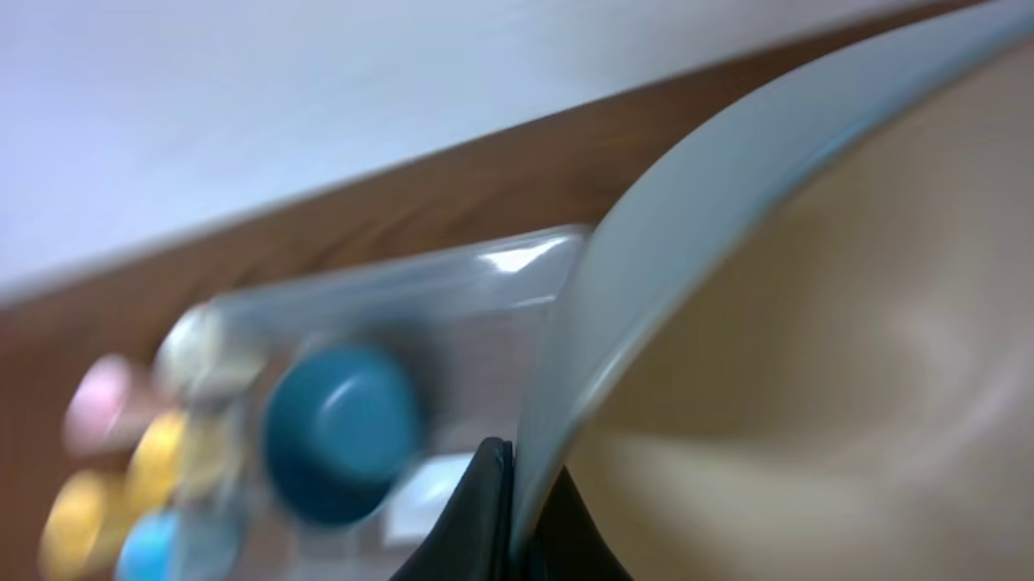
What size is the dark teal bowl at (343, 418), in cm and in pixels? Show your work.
True span ≈ 16.3 cm
Edge pixels: (342, 347), (342, 525)
Span in the image = 525 - 347 = 178 px
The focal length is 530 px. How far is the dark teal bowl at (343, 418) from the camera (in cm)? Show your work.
Depth = focal length × true span / span in the image = 530 × 16.3 / 178 = 48.5 cm
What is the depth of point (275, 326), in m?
0.521
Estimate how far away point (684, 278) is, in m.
0.066
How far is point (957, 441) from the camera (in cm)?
14.2
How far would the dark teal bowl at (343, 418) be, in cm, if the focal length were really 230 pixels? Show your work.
Depth = focal length × true span / span in the image = 230 × 16.3 / 178 = 21.1 cm
